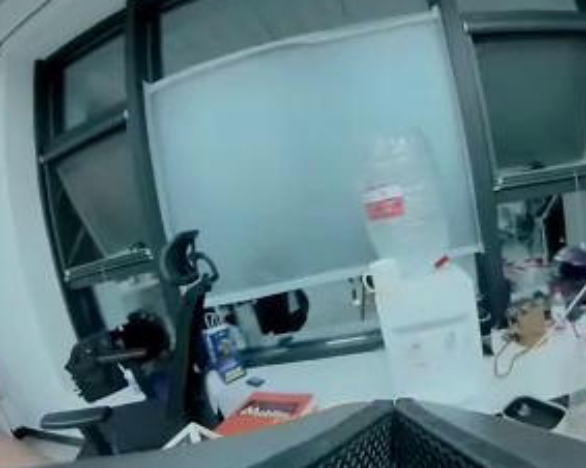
From the lens, the point at (326, 92) is about 5 ft away.
Straight-line distance, the point at (257, 154) to the point at (206, 183): 1 ft.
Taking depth into account, the point at (421, 293) and the point at (326, 92) are 3 ft apart.
The picture puts the point at (421, 293) at a depth of 3 ft.
